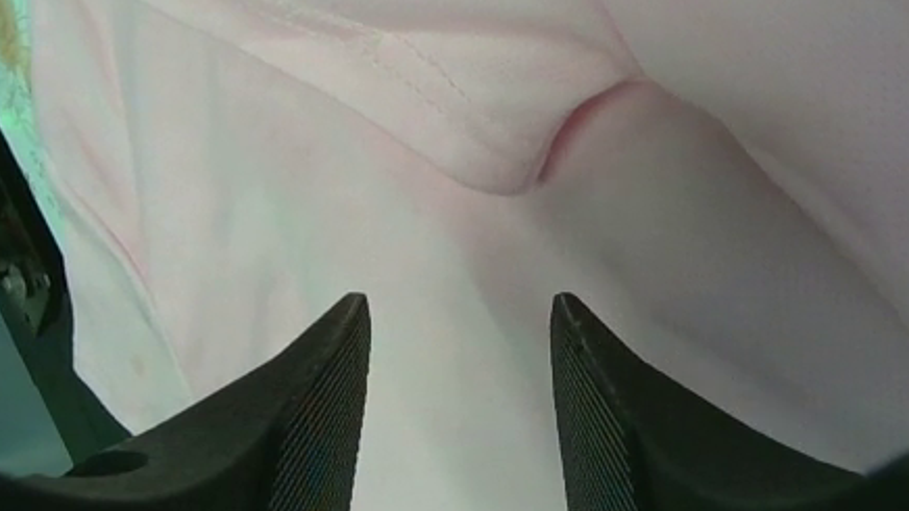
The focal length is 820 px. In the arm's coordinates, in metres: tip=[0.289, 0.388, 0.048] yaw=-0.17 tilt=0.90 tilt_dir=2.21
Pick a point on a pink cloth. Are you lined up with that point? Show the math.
Pink cloth: pixel (703, 13)
Spot straight below the gripper: (557, 266)
Gap right in the picture ≈ 0.029 m
Gap up in the picture ≈ 0.053 m
Picture right, in the arm's axes = (cos(yaw), sin(yaw)) = (cos(-0.17), sin(-0.17)) = (0.986, -0.169)
Picture up, in the arm's axes = (-sin(yaw), cos(yaw)) = (0.169, 0.986)
Move = gap right * picture right + gap up * picture up = 0.029 * (0.986, -0.169) + 0.053 * (0.169, 0.986) = (0.038, 0.047) m
New position = tip + move = (0.289, 0.388) + (0.038, 0.047) = (0.327, 0.435) m
Length of the move = sqrt(0.038^2 + 0.047^2) = 0.060 m
Lined up (within 0.02 m)? 0.060 >= 0.02, so no
